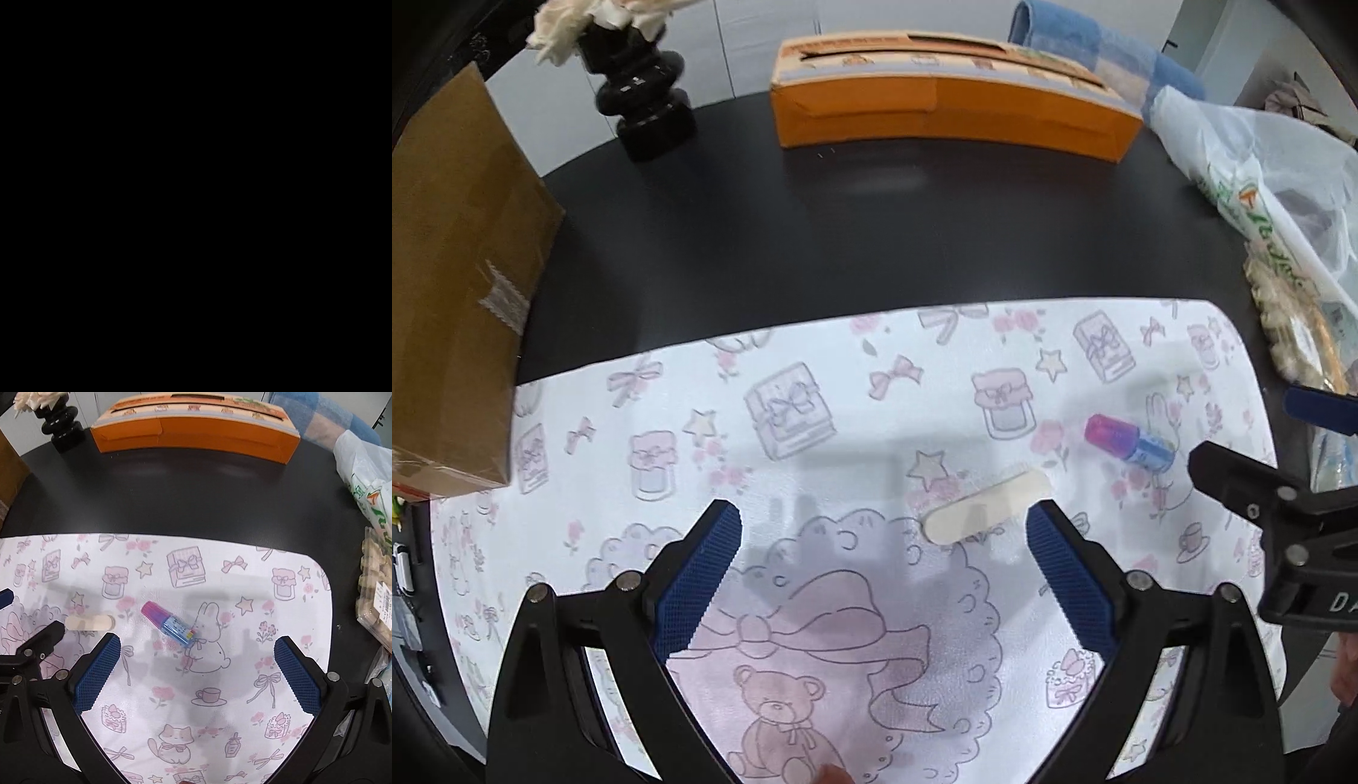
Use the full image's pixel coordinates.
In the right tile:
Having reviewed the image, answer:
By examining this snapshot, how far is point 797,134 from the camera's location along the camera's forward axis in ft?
0.768

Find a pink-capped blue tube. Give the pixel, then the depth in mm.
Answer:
[1128,442], 162 mm

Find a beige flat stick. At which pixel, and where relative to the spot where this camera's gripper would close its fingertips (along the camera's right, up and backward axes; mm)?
[985,505], offset (46, -13, -28)

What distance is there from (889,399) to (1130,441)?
128mm

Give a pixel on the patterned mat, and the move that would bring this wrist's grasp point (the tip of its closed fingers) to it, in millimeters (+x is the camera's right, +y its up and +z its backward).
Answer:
(815, 421), offset (-33, 23, -46)

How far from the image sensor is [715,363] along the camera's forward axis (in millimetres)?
184

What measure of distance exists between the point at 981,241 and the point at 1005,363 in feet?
0.283

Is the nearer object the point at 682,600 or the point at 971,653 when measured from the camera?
the point at 682,600

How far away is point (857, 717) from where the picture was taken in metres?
0.130

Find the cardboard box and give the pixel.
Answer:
(452, 288)

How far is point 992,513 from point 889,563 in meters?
0.051

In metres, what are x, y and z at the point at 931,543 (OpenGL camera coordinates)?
(0.022, -0.066, -0.160)

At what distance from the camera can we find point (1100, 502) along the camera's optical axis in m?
0.167

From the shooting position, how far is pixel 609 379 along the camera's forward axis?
0.587 ft

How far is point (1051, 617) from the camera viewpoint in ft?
0.485

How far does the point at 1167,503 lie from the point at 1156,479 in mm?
18

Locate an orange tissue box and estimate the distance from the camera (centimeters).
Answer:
(947, 110), 22.7 centimeters

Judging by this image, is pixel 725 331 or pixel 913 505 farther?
pixel 725 331

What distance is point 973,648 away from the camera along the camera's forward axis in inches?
5.64

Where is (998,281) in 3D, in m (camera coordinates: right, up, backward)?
(0.069, 0.070, -0.208)

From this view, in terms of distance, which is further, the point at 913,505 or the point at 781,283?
the point at 781,283

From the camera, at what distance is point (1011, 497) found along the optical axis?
16.0cm

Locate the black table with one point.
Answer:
(874, 240)
